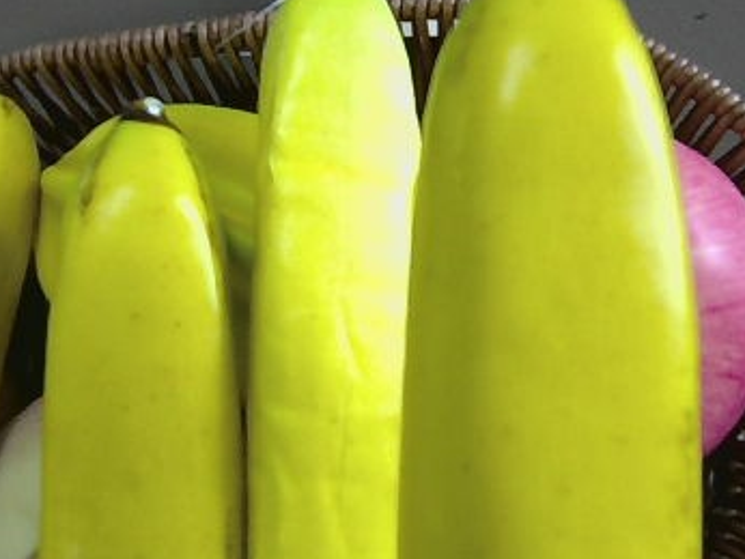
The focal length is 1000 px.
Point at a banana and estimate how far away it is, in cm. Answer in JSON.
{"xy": [552, 469], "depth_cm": 9.8}
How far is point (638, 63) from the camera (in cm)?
11.5
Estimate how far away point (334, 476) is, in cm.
12.1
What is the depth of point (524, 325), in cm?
10.2
